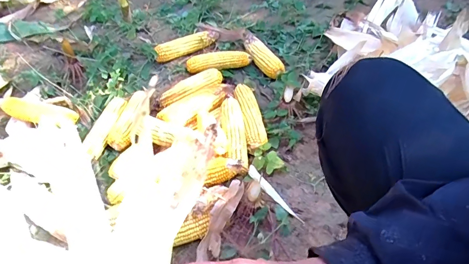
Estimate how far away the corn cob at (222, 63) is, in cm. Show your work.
Edge pixels: (186, 64), (250, 57)
Real size ≈ 18.5 cm
Apparent size = √((250 − 186)² + (64 − 57)²) = 64 px
Focal length ≈ 360 px
Distance = focal length × real size ÷ apparent size = 360 × 18.5 ÷ 64 = 104.1 cm
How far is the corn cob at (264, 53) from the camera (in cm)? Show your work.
Edge pixels: (243, 33), (284, 72)
Real size ≈ 16.3 cm
Apparent size = √((284 − 243)² + (72 − 33)²) = 57 px
Distance = focal length × real size ÷ apparent size = 360 × 16.3 ÷ 57 = 102.9 cm
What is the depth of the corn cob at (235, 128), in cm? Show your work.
Edge pixels: (231, 96), (242, 166)
Real size ≈ 15.9 cm
Apparent size = √((242 − 231)² + (166 − 96)²) = 71 px
Distance = focal length × real size ÷ apparent size = 360 × 15.9 ÷ 71 = 80.6 cm
